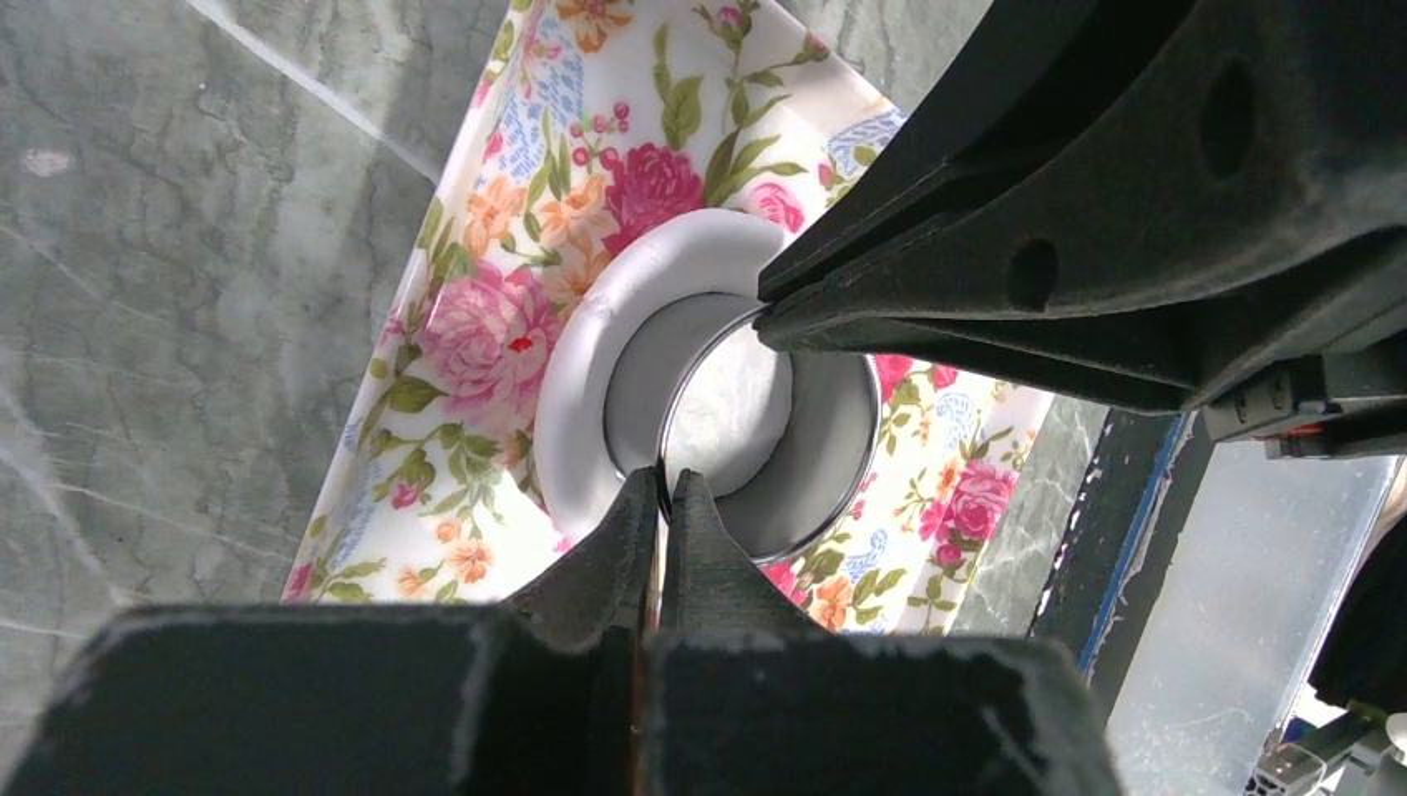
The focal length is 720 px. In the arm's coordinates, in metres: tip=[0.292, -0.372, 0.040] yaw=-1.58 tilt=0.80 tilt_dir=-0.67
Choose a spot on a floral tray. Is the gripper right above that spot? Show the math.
Floral tray: at (661, 108)
Going straight down, the gripper lands at: (607, 441)
Offset right in the picture: about 0.012 m
Offset up in the picture: about 0.076 m
Picture right, in the arm's axes = (cos(yaw), sin(yaw)) = (cos(-1.58), sin(-1.58)) = (-0.009, -1.000)
Picture up, in the arm's axes = (-sin(yaw), cos(yaw)) = (1.000, -0.009)
Move = offset right * picture right + offset up * picture up = 0.012 * (-0.009, -1.000) + 0.076 * (1.000, -0.009) = (0.076, -0.013) m
Target = tip + move = (0.292, -0.372) + (0.076, -0.013) = (0.368, -0.385) m
Length of the move = sqrt(0.076^2 + (-0.013)^2) = 0.077 m
Lined up (within 0.02 m)? 0.077 >= 0.02, so no
